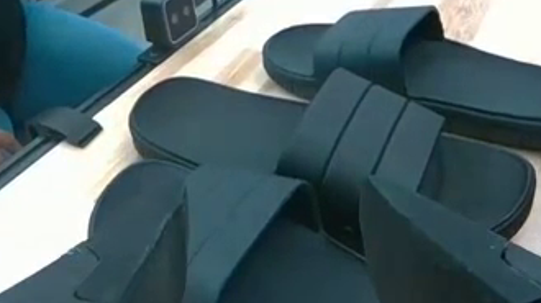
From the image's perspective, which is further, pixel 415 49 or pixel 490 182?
pixel 415 49

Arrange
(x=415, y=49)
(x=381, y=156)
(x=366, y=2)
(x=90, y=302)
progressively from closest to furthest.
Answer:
(x=90, y=302) → (x=381, y=156) → (x=415, y=49) → (x=366, y=2)

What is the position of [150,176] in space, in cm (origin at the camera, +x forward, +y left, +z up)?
(31.5, 7.2, -1.4)

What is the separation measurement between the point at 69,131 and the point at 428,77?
0.265 meters

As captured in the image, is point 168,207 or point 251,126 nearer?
point 168,207

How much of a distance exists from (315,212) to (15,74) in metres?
0.512

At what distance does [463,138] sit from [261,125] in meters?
0.140

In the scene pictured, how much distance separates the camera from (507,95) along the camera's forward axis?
0.376 m

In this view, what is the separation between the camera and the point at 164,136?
34.6 cm

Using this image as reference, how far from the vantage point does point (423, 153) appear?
29.6 cm

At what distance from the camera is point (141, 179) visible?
0.314 m

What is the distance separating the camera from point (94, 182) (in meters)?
0.354

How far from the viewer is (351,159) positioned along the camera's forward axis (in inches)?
11.21

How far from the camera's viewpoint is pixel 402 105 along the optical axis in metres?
0.317

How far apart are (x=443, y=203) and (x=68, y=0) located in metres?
2.609

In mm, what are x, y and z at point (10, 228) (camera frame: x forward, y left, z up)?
(325, 162, -48)

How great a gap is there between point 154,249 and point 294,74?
34.9cm

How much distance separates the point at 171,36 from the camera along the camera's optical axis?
469 mm

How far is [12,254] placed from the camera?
310mm

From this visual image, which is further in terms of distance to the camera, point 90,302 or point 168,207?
point 168,207

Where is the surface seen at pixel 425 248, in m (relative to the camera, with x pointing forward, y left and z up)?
(0.082, -0.023, -0.014)

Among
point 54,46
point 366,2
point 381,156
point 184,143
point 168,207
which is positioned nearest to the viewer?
point 168,207

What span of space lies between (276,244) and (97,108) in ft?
0.696
